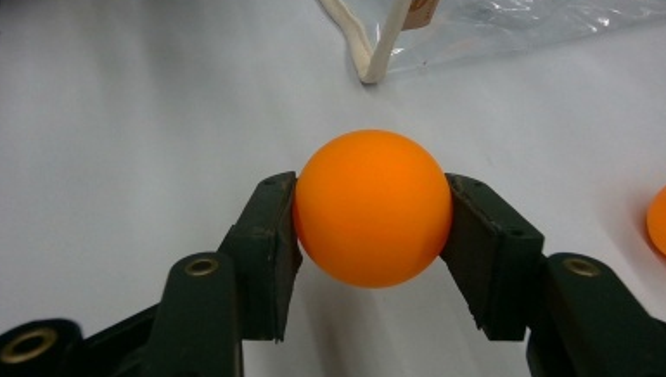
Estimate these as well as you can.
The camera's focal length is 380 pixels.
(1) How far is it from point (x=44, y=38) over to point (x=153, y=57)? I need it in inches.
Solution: about 2.1 inches
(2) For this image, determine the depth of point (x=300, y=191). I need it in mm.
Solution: about 81 millimetres
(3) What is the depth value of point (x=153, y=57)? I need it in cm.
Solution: about 17.8 centimetres
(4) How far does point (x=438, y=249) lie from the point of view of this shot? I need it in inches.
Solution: about 3.2 inches
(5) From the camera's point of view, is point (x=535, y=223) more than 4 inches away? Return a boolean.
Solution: true
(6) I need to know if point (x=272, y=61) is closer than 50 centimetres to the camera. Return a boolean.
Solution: true
